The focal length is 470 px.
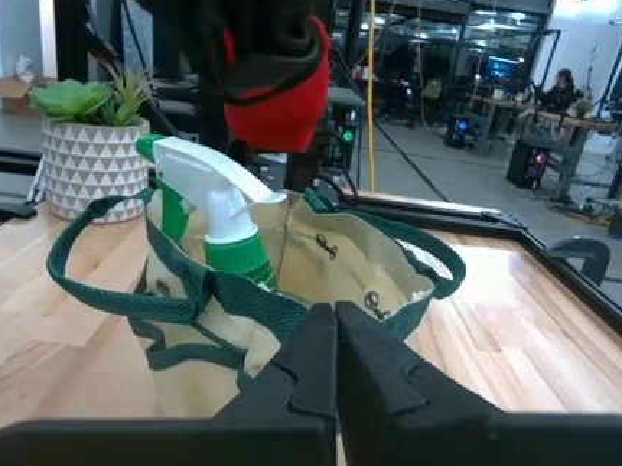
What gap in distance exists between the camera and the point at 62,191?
0.569m

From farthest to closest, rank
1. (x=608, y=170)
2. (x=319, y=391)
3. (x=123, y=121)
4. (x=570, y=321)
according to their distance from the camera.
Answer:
1. (x=608, y=170)
2. (x=123, y=121)
3. (x=570, y=321)
4. (x=319, y=391)

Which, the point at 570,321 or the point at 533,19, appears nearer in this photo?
the point at 570,321

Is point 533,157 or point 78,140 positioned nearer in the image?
point 78,140

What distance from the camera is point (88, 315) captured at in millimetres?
401

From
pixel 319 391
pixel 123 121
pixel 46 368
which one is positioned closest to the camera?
pixel 319 391

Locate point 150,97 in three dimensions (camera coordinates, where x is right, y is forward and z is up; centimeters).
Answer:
(-24.0, 68.8, 20.2)

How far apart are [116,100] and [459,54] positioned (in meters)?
5.804

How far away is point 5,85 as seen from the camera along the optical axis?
514.6 cm

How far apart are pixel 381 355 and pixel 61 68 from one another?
0.744 metres

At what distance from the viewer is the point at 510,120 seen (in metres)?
6.387

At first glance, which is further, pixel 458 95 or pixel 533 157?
pixel 458 95

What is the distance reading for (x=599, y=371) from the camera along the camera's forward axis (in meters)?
0.446

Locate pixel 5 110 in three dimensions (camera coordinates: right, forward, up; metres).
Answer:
(-3.400, 5.013, 1.362)

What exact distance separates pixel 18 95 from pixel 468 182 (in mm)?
5118

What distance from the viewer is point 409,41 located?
5.793 meters

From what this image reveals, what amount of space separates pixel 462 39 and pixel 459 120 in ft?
3.179

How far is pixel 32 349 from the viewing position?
1.135 ft

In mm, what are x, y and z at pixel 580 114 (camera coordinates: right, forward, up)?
(2877, 5120, 1262)

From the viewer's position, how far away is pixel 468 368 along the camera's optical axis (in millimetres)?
417

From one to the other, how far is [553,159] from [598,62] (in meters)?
1.057

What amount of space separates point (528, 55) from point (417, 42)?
1238mm

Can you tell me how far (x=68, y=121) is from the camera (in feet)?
1.822
